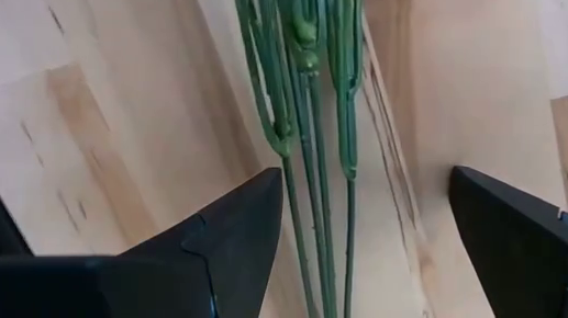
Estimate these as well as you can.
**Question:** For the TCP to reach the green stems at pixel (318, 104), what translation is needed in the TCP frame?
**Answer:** Left by 16 mm, up by 26 mm and back by 3 mm

